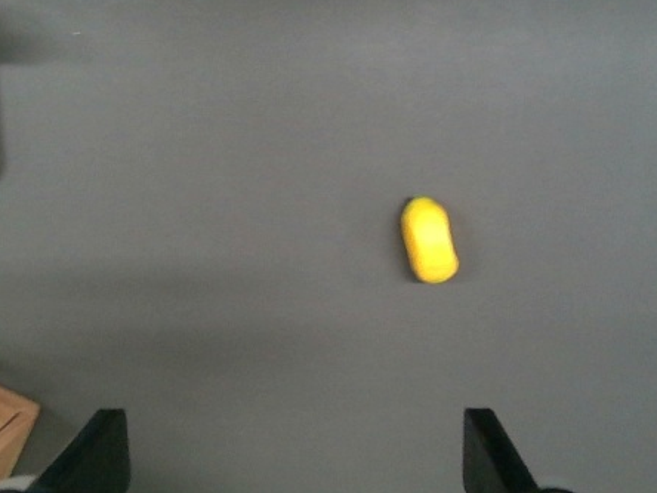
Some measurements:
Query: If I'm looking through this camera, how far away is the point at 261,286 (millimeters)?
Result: 597 millimeters.
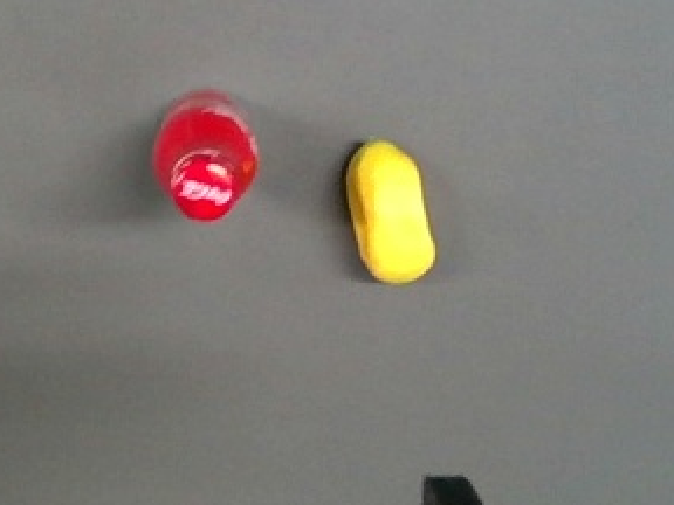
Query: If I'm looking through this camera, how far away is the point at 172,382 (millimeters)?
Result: 584 millimeters.
